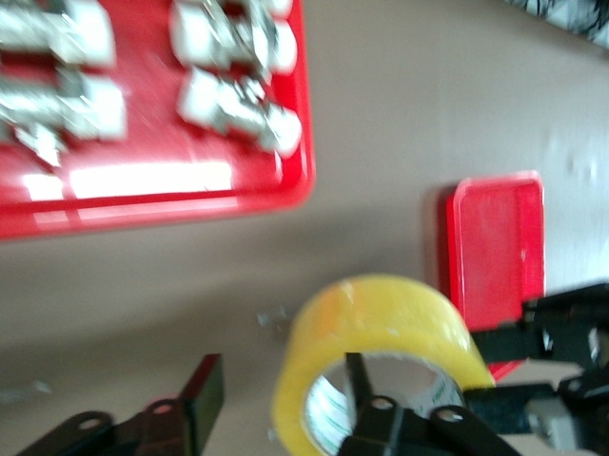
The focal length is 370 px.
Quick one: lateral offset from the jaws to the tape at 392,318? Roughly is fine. 6 centimetres to the right.
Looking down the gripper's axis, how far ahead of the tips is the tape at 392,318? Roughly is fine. Roughly 3 centimetres.
